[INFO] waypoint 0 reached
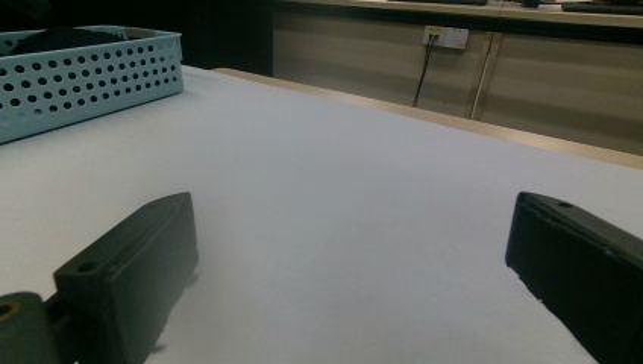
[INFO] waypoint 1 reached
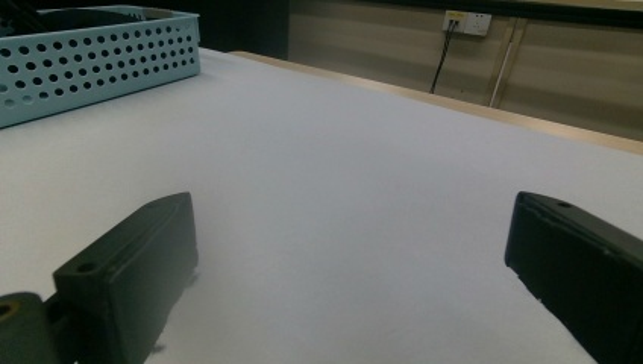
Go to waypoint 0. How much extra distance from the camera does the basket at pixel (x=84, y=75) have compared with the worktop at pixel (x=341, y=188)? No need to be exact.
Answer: The basket at pixel (x=84, y=75) is farther from the camera than the worktop at pixel (x=341, y=188) by 9 centimetres.
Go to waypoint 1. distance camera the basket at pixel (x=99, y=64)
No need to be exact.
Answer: The basket at pixel (x=99, y=64) is at a depth of 38 centimetres.
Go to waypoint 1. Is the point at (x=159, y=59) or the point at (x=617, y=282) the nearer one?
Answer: Looking at the point at (x=159, y=59) and the point at (x=617, y=282), what sits nearer the lens is the point at (x=617, y=282).
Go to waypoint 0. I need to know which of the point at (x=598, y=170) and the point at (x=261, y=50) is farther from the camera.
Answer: Between the point at (x=598, y=170) and the point at (x=261, y=50), the greater distance from the camera belongs to the point at (x=261, y=50).
